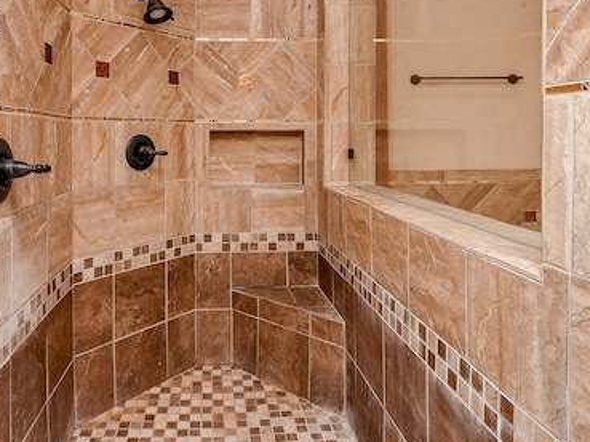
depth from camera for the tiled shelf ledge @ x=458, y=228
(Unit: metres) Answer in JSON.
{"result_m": 1.29}

